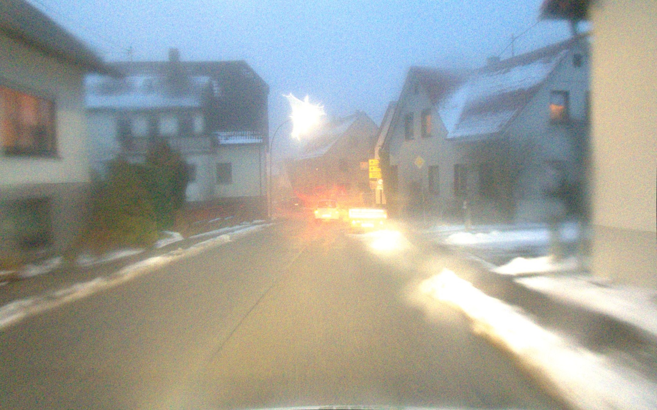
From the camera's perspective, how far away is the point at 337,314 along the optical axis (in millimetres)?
7464

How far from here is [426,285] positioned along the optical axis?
9.34m

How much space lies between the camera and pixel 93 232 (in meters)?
15.3

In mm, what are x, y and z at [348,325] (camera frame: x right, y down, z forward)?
(185, 1448, 6762)

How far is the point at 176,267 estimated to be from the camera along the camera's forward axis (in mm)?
12030

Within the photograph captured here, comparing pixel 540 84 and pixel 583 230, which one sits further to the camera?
pixel 540 84

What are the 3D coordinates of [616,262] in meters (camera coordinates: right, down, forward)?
(4.57, 0.95, 8.95)

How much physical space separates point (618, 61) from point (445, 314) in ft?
15.7

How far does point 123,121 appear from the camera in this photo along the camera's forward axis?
112 feet

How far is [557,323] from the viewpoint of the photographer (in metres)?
6.53

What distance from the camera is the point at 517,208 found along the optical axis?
948 inches

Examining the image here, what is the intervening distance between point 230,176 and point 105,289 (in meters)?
26.0

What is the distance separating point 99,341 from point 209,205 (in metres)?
22.7

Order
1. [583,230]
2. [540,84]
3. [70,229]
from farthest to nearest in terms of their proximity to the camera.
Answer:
[540,84]
[70,229]
[583,230]

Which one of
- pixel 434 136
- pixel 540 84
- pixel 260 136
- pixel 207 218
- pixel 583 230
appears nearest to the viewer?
pixel 583 230

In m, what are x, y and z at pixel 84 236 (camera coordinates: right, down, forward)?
(-6.62, 0.88, 14.66)

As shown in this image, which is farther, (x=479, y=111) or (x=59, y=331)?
(x=479, y=111)

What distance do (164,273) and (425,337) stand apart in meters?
6.74

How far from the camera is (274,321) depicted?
270 inches

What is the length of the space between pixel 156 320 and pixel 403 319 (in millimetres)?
3120

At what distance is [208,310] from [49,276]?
4.52 m

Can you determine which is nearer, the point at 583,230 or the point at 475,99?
the point at 583,230

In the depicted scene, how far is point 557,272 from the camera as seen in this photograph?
10649 millimetres
